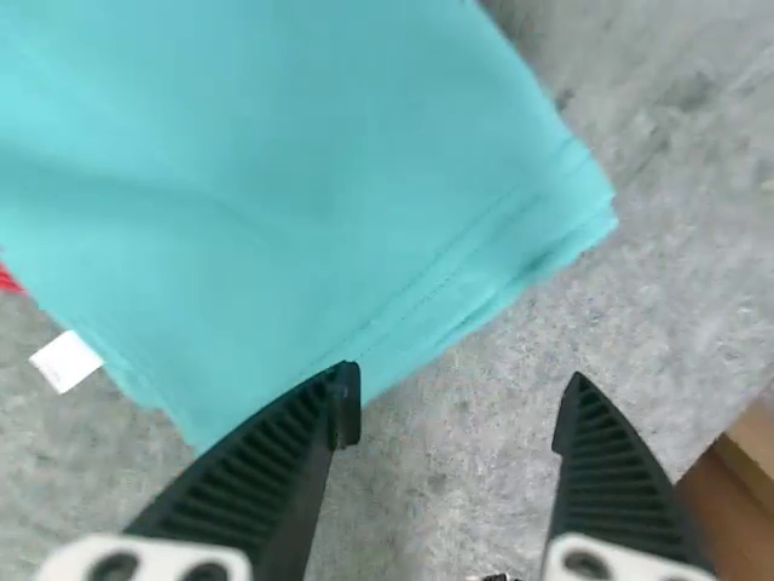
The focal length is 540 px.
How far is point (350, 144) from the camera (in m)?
0.154
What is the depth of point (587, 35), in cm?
19.2
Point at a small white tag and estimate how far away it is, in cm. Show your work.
Location: (67, 360)
Edges: (45, 378), (86, 344)
Size in pixels = √((86 − 45)² + (378 − 344)²) = 53 px
Real size ≈ 1.6 cm
Distance = focal length × real size / size in pixels = 540 × 1.6 / 53 = 16.3 cm
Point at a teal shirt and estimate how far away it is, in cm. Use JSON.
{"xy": [278, 171], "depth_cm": 16.2}
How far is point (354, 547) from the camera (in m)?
0.259
